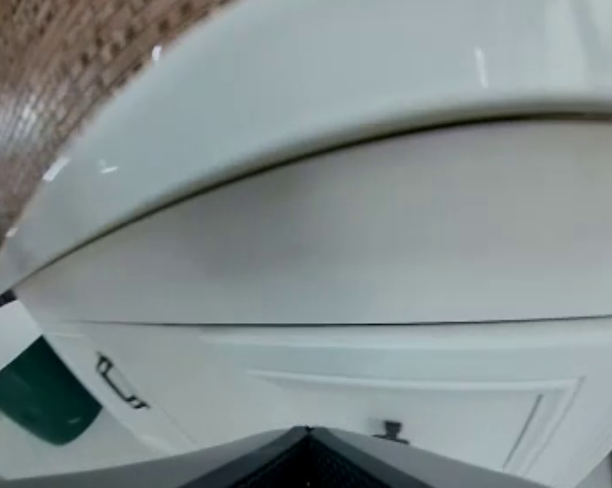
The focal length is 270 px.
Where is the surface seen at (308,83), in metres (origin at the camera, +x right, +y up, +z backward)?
(0.001, 0.060, -0.096)

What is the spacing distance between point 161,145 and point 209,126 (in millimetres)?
31

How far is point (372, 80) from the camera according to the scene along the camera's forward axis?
3.49 inches

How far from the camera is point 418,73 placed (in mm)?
83

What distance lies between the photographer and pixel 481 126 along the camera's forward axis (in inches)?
4.14

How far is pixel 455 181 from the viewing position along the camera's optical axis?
0.120 m

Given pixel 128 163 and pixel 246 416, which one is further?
pixel 246 416

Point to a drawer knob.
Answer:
[393,432]

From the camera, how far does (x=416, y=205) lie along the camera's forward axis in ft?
0.432

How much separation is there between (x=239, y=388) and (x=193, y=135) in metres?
0.254

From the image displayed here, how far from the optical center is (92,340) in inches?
13.74

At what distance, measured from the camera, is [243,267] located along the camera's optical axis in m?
0.184

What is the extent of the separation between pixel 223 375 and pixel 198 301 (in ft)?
0.342

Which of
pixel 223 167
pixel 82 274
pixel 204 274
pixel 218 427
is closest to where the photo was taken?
pixel 223 167

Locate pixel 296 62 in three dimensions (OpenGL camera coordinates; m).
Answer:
(-0.004, 0.068, -0.094)

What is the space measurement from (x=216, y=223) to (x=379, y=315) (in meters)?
0.123

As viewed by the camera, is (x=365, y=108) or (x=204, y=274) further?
(x=204, y=274)

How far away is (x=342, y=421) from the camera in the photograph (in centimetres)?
23.1
